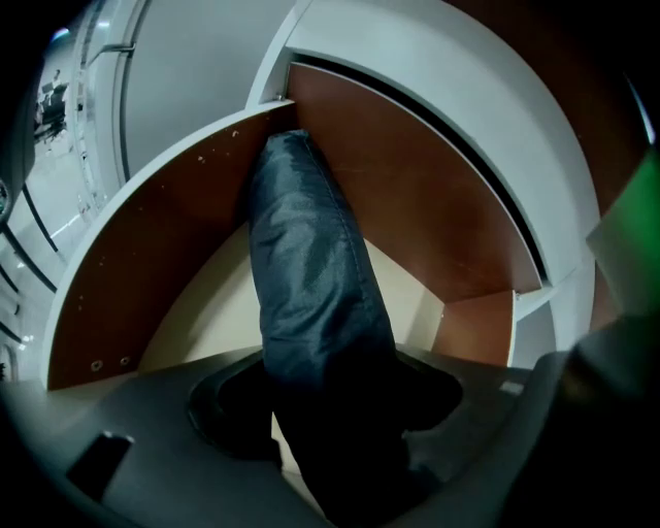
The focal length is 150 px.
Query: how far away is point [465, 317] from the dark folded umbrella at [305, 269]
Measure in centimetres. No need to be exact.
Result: ~20 centimetres
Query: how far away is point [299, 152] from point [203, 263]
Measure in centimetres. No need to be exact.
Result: ~14 centimetres
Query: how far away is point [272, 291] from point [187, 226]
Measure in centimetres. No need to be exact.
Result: ~8 centimetres
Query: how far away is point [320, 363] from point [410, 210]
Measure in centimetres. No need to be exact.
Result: ~14 centimetres
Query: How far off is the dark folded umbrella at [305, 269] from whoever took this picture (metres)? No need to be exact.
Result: ~0.10 metres
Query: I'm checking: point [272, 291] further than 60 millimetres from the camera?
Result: yes
